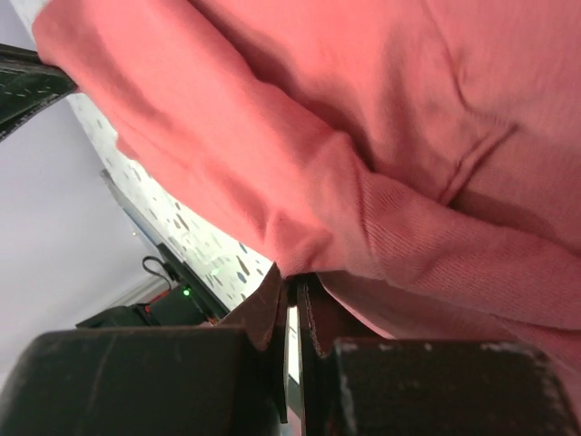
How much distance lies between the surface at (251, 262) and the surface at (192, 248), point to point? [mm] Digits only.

157

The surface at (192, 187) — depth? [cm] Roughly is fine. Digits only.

19

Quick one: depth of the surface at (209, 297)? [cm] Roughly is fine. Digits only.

45

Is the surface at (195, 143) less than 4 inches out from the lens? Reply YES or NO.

NO.

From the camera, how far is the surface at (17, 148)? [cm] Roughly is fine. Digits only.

50

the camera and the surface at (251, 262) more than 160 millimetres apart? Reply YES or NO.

YES.

